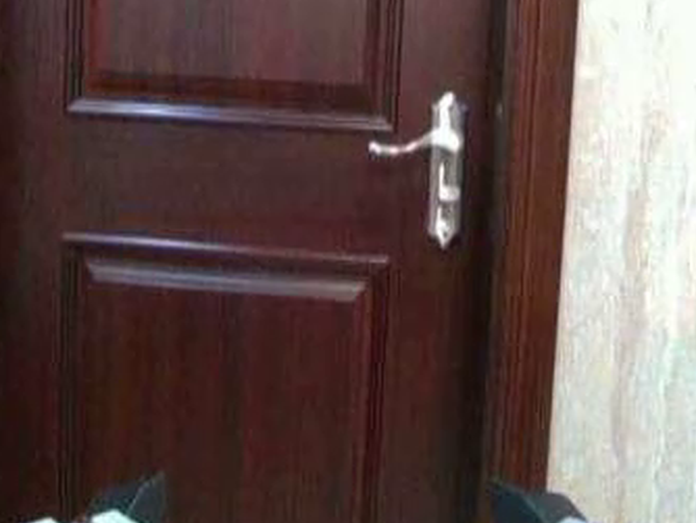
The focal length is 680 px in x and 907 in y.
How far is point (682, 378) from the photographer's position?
0.781m

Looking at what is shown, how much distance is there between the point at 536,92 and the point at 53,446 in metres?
0.698

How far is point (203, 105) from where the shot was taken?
0.864m

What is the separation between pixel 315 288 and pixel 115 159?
29.1cm

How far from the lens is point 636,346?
0.782m

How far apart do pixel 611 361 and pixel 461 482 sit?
0.216m

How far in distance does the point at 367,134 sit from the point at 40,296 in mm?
461

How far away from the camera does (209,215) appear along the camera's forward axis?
2.856 ft

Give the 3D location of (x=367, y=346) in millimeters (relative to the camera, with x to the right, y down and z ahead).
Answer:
(23, 83, 878)

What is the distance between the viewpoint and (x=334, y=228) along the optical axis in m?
0.872

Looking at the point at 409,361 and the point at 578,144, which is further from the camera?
the point at 409,361

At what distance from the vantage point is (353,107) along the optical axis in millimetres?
865

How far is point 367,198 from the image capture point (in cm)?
87.0

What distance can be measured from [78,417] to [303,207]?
37.0 cm

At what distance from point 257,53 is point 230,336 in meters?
0.277

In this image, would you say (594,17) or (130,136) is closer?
(594,17)

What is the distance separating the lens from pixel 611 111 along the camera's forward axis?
2.551 feet

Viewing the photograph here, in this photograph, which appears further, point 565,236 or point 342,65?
point 342,65

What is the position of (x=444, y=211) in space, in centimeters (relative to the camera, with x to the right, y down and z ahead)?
(11.8, -4.6, 86.0)

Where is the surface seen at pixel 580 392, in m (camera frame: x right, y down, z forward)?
(0.259, 0.112, 0.784)

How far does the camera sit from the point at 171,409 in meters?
0.883
